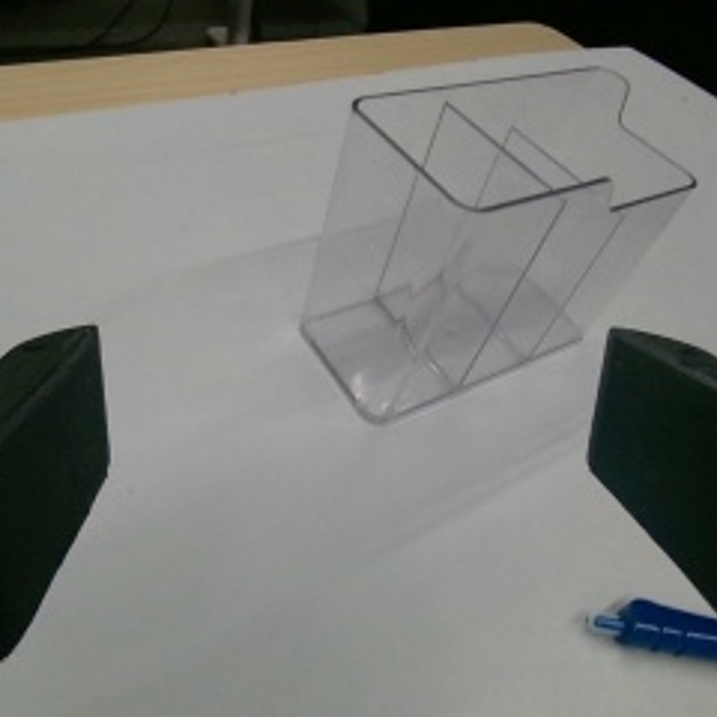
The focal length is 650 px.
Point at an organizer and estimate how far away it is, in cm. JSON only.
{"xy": [446, 294], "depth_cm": 19.7}
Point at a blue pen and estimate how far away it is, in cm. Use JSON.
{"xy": [649, 625], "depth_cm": 20.4}
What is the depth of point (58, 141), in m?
0.330
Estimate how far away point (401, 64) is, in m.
0.509
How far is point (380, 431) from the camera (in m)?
0.248
